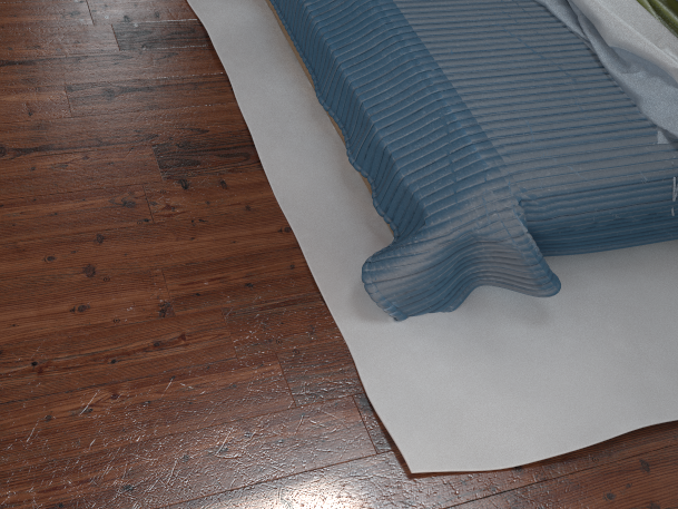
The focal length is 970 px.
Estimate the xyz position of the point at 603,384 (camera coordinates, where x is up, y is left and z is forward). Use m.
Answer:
(-0.27, -0.55, 2.09)

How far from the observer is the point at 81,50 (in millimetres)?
2608

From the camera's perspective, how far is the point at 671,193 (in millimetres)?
2254

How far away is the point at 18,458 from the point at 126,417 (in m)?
0.20

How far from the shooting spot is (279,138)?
247cm

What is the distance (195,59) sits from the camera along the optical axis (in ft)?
8.77

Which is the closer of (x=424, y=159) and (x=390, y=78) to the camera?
(x=424, y=159)

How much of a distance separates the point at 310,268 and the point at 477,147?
1.50 feet

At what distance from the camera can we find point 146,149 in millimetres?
2381

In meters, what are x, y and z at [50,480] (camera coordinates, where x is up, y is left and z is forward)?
(-0.38, 0.50, 1.76)

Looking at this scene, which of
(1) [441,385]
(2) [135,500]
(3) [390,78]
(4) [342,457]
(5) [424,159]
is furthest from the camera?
(3) [390,78]

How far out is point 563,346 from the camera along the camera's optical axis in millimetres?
2144

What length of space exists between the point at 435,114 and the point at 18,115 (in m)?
1.03

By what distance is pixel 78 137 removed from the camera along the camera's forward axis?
2368mm

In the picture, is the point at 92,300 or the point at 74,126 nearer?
the point at 92,300

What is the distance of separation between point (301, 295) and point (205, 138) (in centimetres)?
55

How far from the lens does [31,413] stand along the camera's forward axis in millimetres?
1840

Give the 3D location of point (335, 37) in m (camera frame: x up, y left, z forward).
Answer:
(0.56, 0.01, 2.47)

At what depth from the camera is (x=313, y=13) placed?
2552 millimetres

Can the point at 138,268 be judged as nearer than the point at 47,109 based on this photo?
Yes

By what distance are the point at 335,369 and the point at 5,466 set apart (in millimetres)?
647

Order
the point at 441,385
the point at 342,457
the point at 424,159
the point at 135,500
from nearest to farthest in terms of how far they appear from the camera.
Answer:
1. the point at 135,500
2. the point at 342,457
3. the point at 441,385
4. the point at 424,159

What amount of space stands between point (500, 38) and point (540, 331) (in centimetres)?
78
